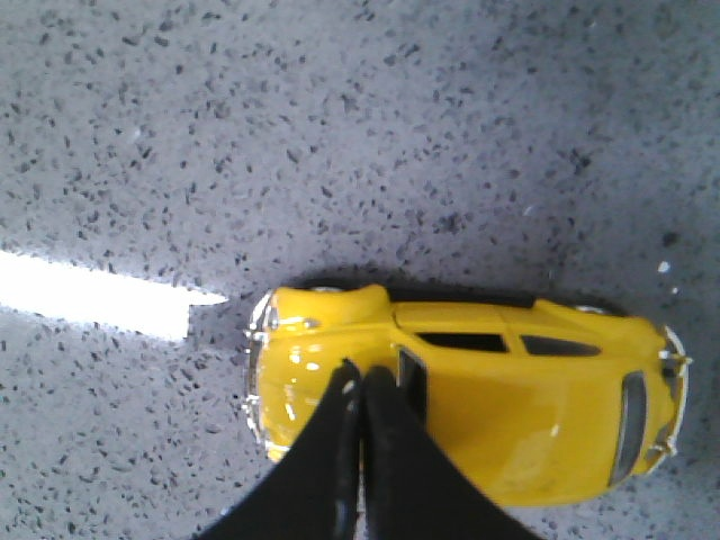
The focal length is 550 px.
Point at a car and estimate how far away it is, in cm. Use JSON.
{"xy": [551, 399], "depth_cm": 12.3}
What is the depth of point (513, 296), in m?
0.157
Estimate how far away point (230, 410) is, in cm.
16.0
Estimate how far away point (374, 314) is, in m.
0.133
